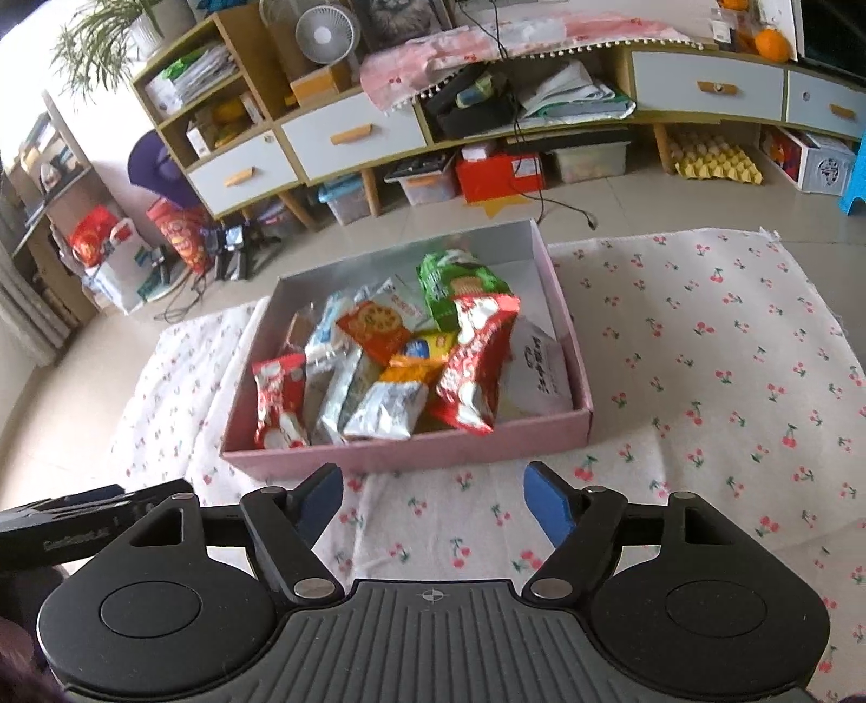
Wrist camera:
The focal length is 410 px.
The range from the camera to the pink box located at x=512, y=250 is 35 cm.
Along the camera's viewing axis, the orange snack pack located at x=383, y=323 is 30 cm out.
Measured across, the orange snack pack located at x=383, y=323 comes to 4 cm.
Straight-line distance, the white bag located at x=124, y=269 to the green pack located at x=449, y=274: 175 cm.
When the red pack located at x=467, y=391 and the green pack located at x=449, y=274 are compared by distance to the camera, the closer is the red pack.
